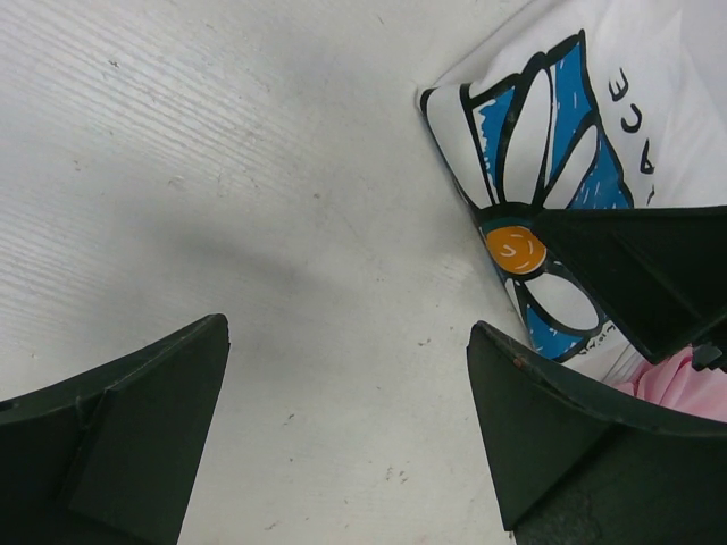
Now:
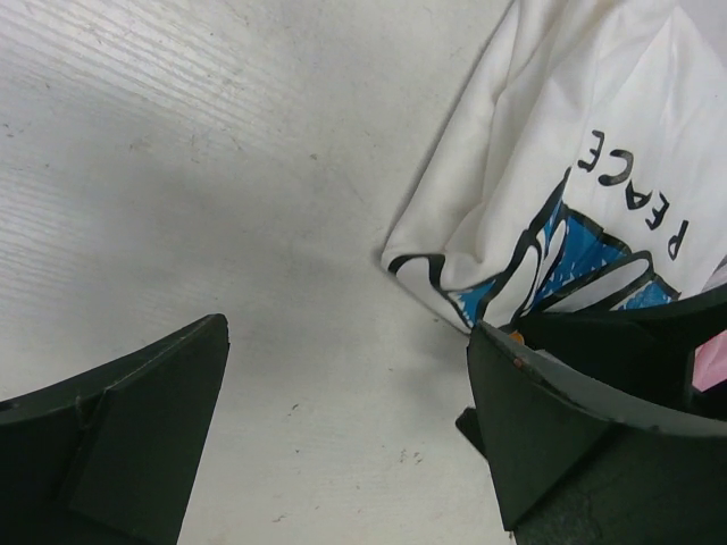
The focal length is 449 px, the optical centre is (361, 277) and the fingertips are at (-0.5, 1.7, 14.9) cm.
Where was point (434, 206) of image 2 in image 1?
[420, 242]
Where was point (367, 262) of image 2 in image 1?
[359, 289]
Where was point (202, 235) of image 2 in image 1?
[220, 257]
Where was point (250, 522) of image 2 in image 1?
[243, 528]
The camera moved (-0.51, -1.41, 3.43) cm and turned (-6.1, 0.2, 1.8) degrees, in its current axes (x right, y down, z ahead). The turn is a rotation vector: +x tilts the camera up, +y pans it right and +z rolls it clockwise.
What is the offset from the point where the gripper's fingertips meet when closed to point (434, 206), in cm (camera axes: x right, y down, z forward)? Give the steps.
Match in image 1: (420, 242)
Lens distortion: small
Corrected for the turn = (420, 242) rotated by (6.1, -0.2, -1.8) degrees = (417, 192)
Parallax in x = 417 - 434 = -17 px
Pixels from centre = 417 - 361 = 56 px
Depth = (focal length * move right - pixels from centre * move ahead) / parallax = (449 * (-0.51) - 56 * 3.43) / (-17) = (-228.99 - 192.08) / (-17) = -421.07 / (-17) = 24.8 cm
Right of the camera = (x - centre x) * depth / focal length = (434 - 361) * 24.8 / 449 = 4.0 cm
Down from the camera = (y - centre y) * depth / focal length = (206 - 277) * 24.8 / 449 = -3.9 cm
From the fingertips = (right, down, depth) - fingertips = (4.0, -3.9, 24.8) - (-0.5, 1.7, 14.9) = (4.5, -5.6, 9.9) cm
Would closing now pinch that exact spot? no
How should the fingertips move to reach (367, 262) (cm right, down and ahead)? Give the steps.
Match in image 1: (359, 289)
Lens distortion: small
Corrected for the turn = (359, 289) rotated by (6.1, -0.2, -1.8) degrees = (357, 241)
Parallax in y = 241 - 262 = -21 px
Pixels from centre = 241 - 277 = -36 px
Depth = (focal length * move down - pixels from centre * move ahead) / parallax = (449 * (-1.41) - (-36) * 3.43) / (-21) = (-633.09 - (-123.48)) / (-21) = -509.61 / (-21) = 24.3 cm
Right of the camera = (x - centre x) * depth / focal length = (367 - 361) * 24.3 / 449 = 0.3 cm
Down from the camera = (y - centre y) * depth / focal length = (262 - 277) * 24.3 / 449 = -0.8 cm
From the fingertips = (right, down, depth) - fingertips = (0.3, -0.8, 24.3) - (-0.5, 1.7, 14.9) = (0.8, -2.5, 9.4) cm
Would closing now pinch that exact spot? no
